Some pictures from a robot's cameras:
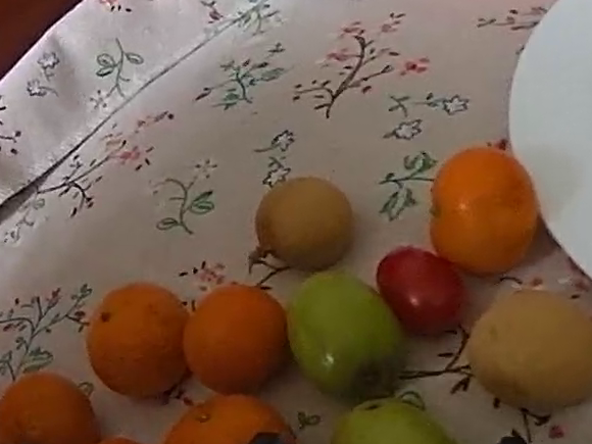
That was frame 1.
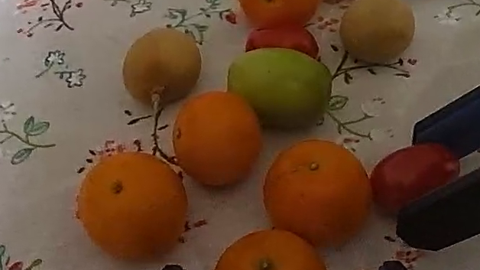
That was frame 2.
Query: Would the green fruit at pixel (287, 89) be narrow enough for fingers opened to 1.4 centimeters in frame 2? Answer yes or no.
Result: no
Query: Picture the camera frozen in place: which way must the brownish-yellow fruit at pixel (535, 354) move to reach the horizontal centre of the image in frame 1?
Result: left
